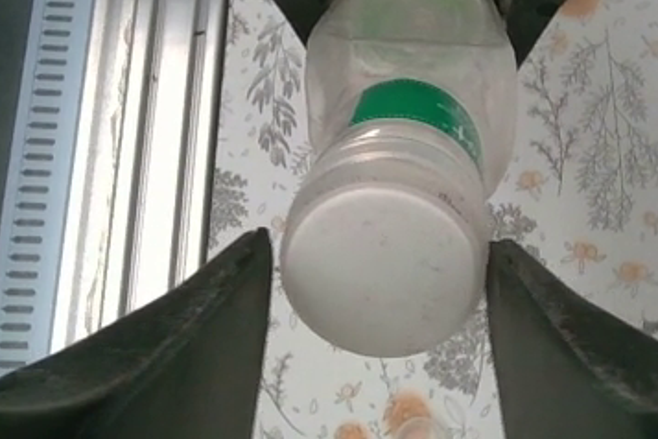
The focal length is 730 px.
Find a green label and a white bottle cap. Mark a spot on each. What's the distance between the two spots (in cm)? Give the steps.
Green label: pixel (400, 98), depth ≈ 16.7 cm
White bottle cap: pixel (384, 262), depth ≈ 13.4 cm
Difference in the image plane ≈ 3.3 cm
Depth difference = 16.7 − 13.4 = 3.3 cm
Straight-line distance = √(difference in the image plane² + depth difference²) = √(3.3² + 3.3²) = 4.7 cm
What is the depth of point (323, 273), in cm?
13.5
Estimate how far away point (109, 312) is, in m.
0.463
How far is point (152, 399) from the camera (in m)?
0.074
